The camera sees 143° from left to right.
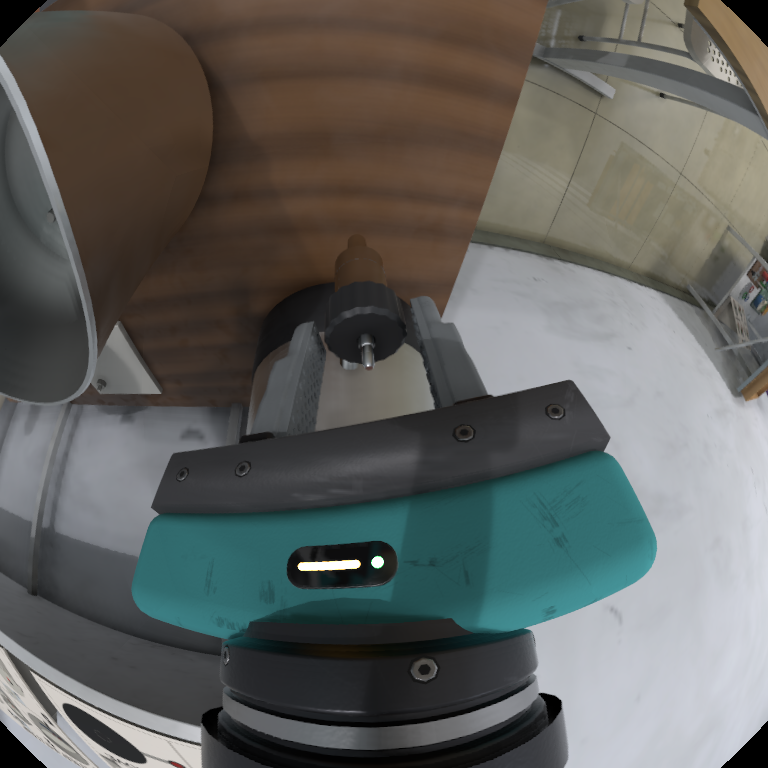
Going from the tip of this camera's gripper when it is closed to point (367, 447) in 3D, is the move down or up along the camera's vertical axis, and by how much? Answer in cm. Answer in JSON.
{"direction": "down", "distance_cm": 4.2}

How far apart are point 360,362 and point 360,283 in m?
0.039

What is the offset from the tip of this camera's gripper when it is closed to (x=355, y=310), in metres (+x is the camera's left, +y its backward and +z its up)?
(0.003, 0.024, 0.002)

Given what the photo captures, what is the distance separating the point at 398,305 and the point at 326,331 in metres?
0.036

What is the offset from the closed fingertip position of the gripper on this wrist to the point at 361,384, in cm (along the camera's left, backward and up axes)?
(0.8, -8.0, -2.9)

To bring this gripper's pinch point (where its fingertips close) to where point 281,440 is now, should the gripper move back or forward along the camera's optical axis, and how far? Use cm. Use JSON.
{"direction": "back", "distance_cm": 8.0}

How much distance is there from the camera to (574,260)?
1008 mm

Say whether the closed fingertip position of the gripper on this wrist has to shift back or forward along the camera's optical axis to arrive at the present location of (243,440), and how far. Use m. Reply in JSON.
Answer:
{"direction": "back", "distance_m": 0.064}

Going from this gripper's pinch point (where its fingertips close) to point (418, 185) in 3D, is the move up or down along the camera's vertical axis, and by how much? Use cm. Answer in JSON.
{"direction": "up", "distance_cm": 13.6}

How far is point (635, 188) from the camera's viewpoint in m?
0.772

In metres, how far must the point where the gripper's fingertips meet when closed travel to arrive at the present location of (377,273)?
0.029

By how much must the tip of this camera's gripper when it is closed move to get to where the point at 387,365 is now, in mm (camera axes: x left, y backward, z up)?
(-12, -100, -13)

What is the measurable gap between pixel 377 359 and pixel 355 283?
0.129ft

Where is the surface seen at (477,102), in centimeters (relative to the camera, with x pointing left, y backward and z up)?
(-7.0, -15.5, 21.2)

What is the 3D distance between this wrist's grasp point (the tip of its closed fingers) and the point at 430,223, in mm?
161

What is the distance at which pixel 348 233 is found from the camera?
250 millimetres

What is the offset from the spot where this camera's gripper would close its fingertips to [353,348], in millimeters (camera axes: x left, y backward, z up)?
(5, 6, -12)

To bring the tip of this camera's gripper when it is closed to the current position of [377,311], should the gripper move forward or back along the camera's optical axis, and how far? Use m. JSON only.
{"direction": "back", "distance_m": 0.023}

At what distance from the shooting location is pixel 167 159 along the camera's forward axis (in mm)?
98

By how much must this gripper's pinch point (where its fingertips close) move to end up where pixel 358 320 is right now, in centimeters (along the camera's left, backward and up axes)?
(0.2, 2.1, -0.1)
